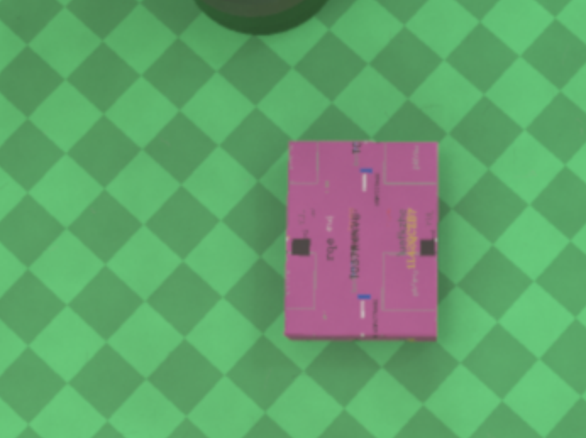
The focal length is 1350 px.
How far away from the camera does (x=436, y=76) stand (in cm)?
62.7

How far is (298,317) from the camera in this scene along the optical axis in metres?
0.588

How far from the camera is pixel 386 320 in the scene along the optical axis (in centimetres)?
58.3

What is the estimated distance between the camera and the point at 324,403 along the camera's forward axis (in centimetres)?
60.6

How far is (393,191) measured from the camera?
0.593m

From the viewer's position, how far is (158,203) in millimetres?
631

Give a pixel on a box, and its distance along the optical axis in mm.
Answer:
(361, 240), 591 mm

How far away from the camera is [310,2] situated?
24.29 inches

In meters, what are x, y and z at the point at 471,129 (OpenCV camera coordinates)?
(0.082, -0.042, 0.621)

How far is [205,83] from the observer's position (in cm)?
63.8
